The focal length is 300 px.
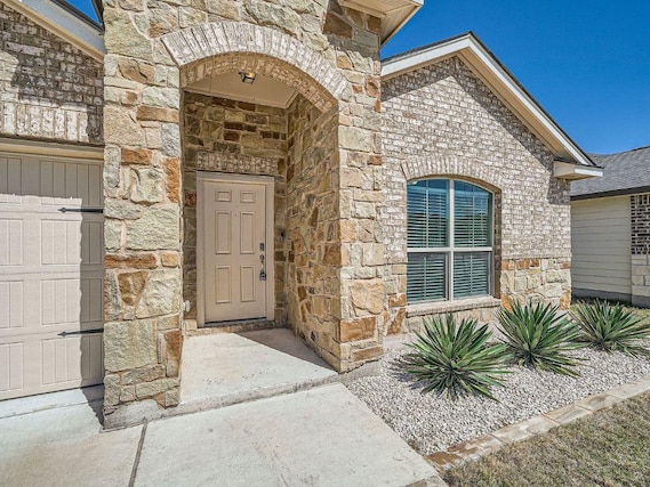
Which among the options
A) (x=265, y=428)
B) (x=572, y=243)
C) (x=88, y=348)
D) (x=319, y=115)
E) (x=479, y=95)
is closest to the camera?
(x=265, y=428)

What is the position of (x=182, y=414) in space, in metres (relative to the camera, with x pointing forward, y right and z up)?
(2.52, -1.21, -1.45)

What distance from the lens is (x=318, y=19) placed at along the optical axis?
306cm

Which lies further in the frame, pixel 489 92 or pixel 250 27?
pixel 489 92

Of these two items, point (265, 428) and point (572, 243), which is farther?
point (572, 243)

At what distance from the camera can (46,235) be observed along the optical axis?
2760 millimetres

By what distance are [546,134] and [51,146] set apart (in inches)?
302

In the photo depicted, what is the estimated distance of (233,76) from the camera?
378 centimetres

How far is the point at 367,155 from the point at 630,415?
11.0 feet

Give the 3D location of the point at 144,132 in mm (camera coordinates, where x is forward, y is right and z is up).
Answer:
(2427, -1480, 905)

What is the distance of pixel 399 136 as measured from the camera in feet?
15.6

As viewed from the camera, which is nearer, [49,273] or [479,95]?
[49,273]

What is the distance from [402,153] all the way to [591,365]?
141 inches

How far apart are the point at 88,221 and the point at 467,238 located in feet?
18.0

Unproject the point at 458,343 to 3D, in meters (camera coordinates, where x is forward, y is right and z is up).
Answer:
(3.36, 1.44, -1.09)

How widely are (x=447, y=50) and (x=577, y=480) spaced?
17.9ft

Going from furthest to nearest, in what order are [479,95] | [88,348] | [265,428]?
[479,95] > [88,348] > [265,428]

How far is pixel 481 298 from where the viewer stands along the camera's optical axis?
221 inches

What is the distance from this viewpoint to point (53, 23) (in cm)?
246

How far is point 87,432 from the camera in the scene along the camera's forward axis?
2263mm

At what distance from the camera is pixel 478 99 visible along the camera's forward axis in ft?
18.3

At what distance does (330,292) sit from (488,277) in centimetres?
380

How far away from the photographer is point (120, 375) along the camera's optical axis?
235 centimetres
